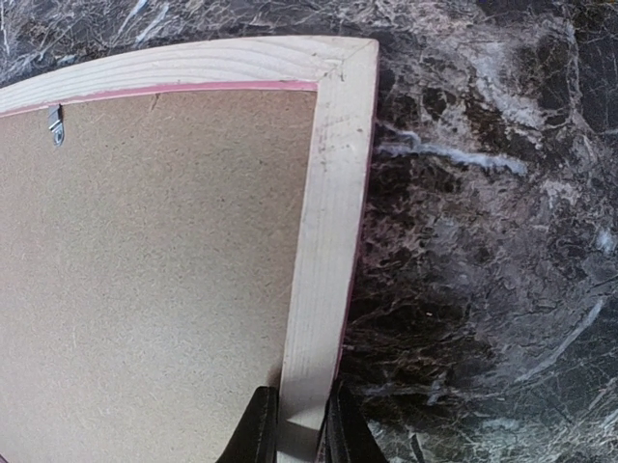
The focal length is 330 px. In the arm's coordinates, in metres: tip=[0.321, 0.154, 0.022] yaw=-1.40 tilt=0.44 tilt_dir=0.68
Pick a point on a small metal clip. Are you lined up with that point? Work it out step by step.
Small metal clip: pixel (54, 120)
Spot straight below the gripper: (309, 382)
Gap right in the picture ≈ -0.112 m
Gap up in the picture ≈ 0.102 m
Picture right, in the arm's axes = (cos(yaw), sin(yaw)) = (cos(-1.40), sin(-1.40)) = (0.170, -0.985)
Picture up, in the arm's axes = (-sin(yaw), cos(yaw)) = (0.985, 0.170)
Move = gap right × picture right + gap up × picture up = -0.112 × (0.170, -0.985) + 0.102 × (0.985, 0.170) = (0.081, 0.128) m
Target = tip + move = (0.321, 0.154) + (0.081, 0.128) = (0.402, 0.282) m
Length of the move = √(0.081² + 0.128²) = 0.151 m
Lined up (within 0.02 m)? 0.151 ≥ 0.02, so no
